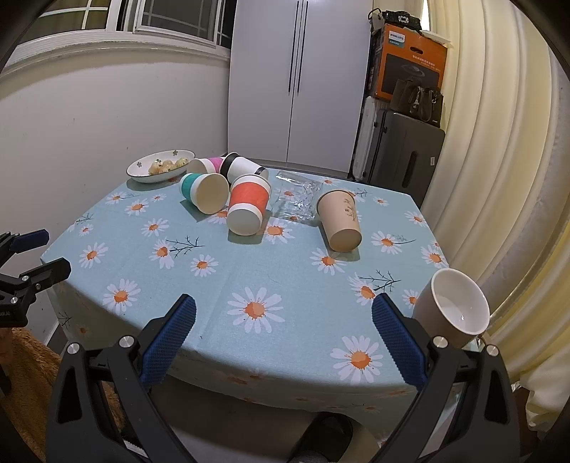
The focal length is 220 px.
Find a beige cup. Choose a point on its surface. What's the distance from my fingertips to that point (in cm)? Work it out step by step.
Where the fingertips would meet: pixel (284, 297), depth ≈ 12.9 cm
Beige cup: pixel (335, 206), depth ≈ 33.4 cm
Forward = object depth - fingertip depth = 33.4 - 12.9 = 20.5 cm
Right of the fingertips ≈ 8.2 cm
Down from the fingertips ≈ -8.4 cm
Straight-line distance = sqrt(forward^2 + right^2 + down^2) = sqrt(20.5^2 + 8.2^2 + (-8.4)^2) = 23.6 cm
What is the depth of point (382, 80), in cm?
94.8
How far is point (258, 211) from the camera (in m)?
0.325
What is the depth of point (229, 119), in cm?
151.1
